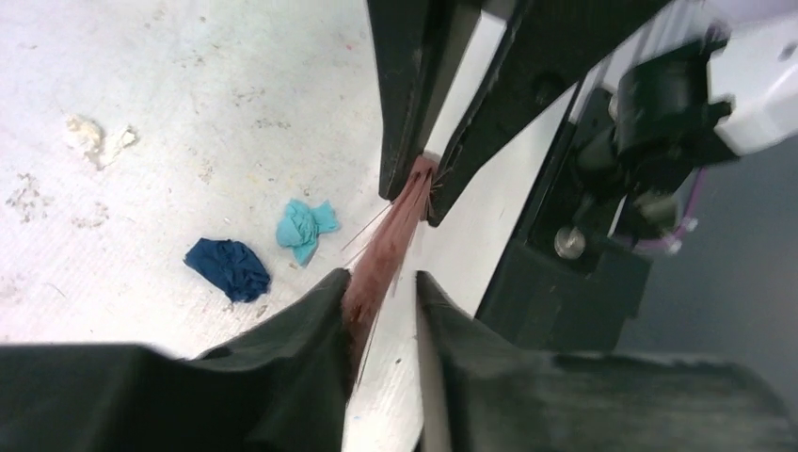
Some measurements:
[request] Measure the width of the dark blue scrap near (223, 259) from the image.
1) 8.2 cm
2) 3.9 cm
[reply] 2
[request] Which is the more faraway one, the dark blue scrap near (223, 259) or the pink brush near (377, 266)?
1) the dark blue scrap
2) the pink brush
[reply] 1
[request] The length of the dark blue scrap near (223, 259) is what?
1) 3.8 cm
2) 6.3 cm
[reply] 2
